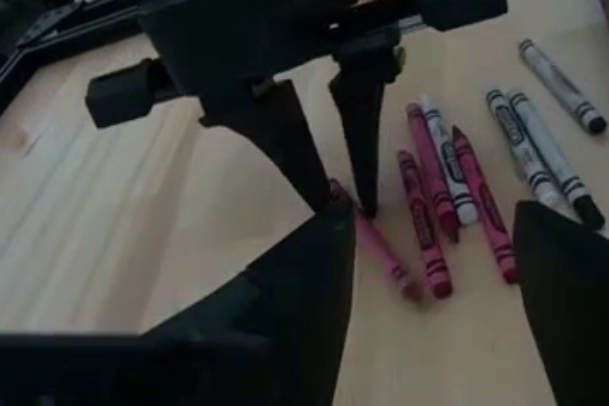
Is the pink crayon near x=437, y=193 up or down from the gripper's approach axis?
down
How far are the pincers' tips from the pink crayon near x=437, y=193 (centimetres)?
around 14.4 cm
